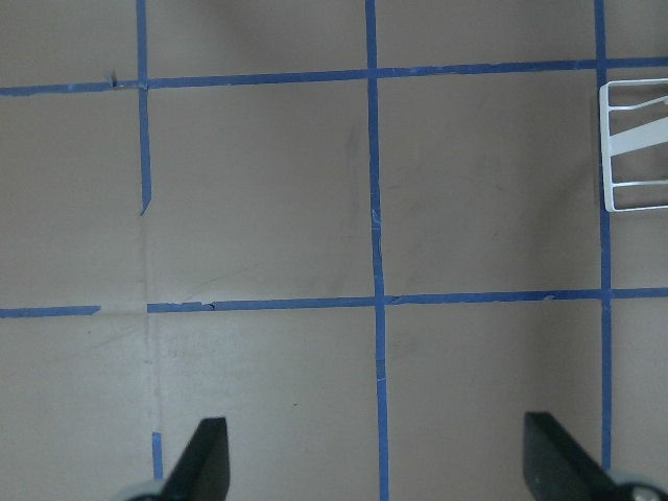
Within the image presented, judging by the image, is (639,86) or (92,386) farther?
(92,386)

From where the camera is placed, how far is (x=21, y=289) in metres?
0.524

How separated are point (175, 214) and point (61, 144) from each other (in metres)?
0.144

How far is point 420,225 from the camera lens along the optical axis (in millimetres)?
509

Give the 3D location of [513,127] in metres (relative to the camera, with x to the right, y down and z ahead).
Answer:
(0.183, -0.127, 0.502)

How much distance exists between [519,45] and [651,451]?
1.476 feet

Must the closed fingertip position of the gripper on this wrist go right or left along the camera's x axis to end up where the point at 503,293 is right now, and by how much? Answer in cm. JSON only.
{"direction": "right", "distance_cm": 16.4}

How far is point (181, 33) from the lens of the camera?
20.00 inches

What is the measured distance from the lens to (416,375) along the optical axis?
516 millimetres

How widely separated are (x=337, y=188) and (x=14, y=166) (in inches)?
13.70

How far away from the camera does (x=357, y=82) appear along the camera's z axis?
505 mm

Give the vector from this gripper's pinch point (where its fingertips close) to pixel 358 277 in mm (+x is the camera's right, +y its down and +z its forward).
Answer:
(12, -30, 353)

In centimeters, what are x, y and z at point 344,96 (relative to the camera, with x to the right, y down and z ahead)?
(0.9, -16.1, 50.6)

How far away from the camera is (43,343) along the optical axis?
0.526m

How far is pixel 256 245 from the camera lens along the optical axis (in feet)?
1.690

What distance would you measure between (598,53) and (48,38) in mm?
575

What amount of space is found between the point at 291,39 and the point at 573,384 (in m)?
0.468

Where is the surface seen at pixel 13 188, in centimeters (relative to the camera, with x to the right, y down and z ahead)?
(-34.7, -6.7, 51.9)

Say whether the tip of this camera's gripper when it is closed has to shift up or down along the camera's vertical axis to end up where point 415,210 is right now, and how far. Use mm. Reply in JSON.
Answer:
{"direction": "up", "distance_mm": 100}

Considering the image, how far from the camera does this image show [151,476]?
1.734 ft

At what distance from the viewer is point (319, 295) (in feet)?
1.691

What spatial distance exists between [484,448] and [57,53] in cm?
61.8

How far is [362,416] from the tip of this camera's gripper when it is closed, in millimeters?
379
